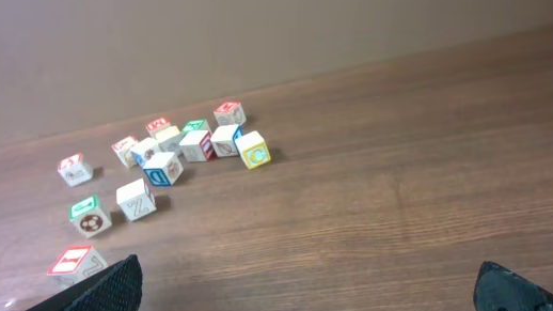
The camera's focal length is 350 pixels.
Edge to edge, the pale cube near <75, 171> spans 0.037m.
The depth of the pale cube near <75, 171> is 0.472m.
